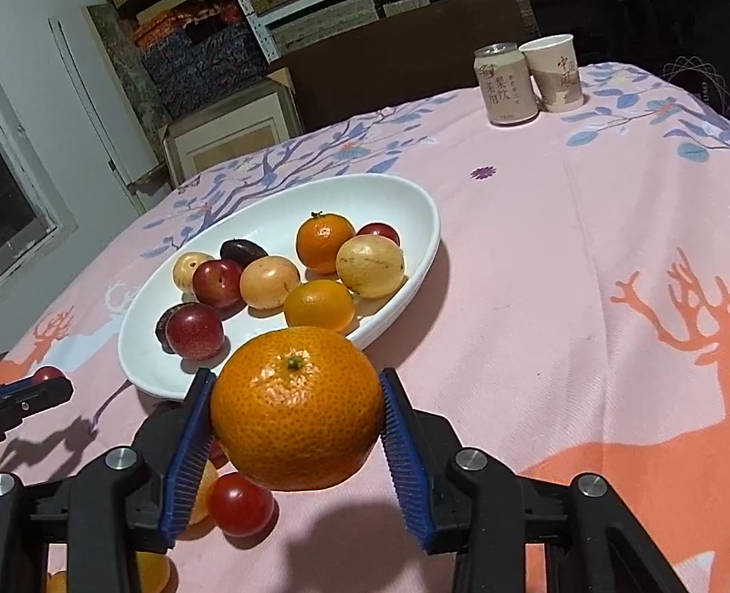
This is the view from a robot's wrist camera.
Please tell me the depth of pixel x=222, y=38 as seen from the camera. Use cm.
Roughly 136.1 centimeters.

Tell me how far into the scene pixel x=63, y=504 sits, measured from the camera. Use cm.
Roughly 6.0 centimeters.

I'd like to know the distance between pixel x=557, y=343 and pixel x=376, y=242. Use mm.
Roughly 118 millimeters.

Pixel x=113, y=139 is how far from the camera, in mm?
Roughly 1400 millimeters.

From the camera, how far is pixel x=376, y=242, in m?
Roughly 0.247 meters.

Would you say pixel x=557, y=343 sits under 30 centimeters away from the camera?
Yes.

